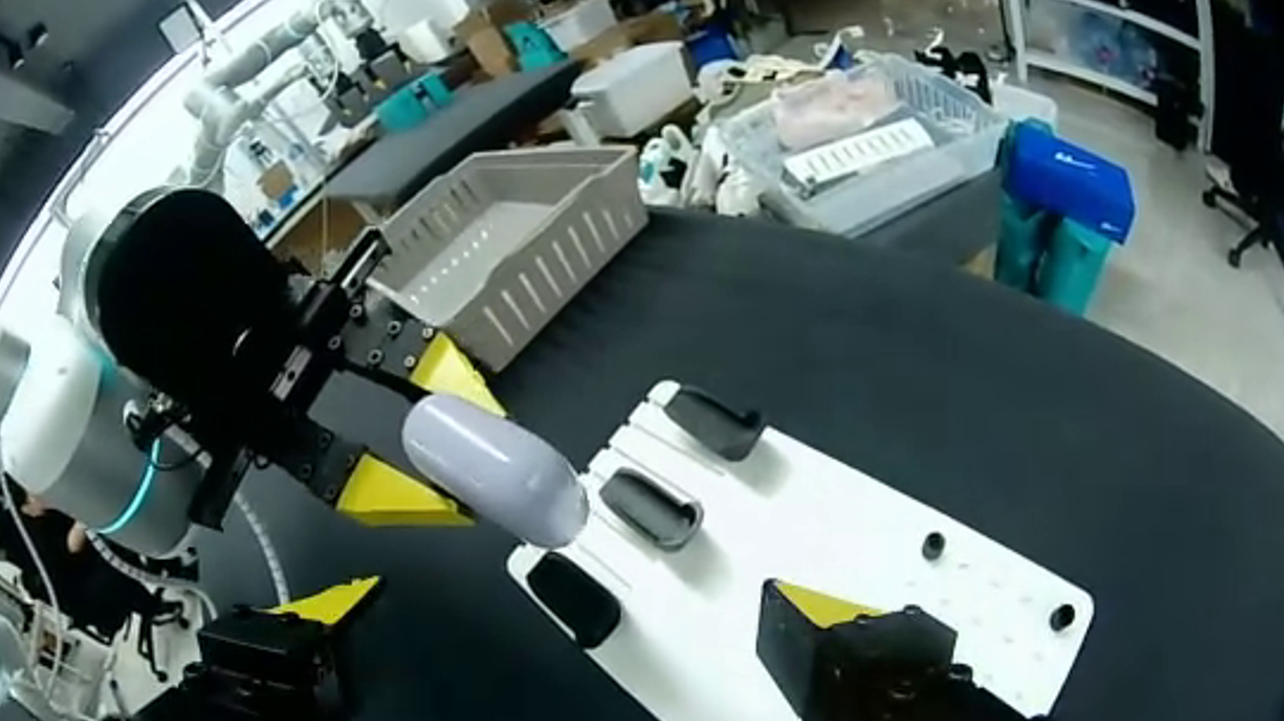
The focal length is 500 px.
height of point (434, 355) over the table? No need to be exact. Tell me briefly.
Relative to the table, the height of point (434, 355) is 18 centimeters.
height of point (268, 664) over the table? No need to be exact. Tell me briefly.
Measured up from the table, point (268, 664) is at 21 centimeters.
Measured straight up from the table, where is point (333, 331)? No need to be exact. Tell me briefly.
Point (333, 331) is 19 centimeters above the table.
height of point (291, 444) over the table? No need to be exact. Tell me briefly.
Relative to the table, the height of point (291, 444) is 18 centimeters.
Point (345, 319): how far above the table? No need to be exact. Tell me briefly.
Relative to the table, the height of point (345, 319) is 19 centimeters.
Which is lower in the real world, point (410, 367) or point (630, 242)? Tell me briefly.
Of point (410, 367) and point (630, 242), point (630, 242) is lower.
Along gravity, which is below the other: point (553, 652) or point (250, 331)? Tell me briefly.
Of point (553, 652) and point (250, 331), point (553, 652) is lower.
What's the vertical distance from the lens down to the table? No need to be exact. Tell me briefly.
The lens's height over the table is 25 centimeters.
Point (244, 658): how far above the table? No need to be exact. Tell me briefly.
Measured up from the table, point (244, 658) is at 21 centimeters.
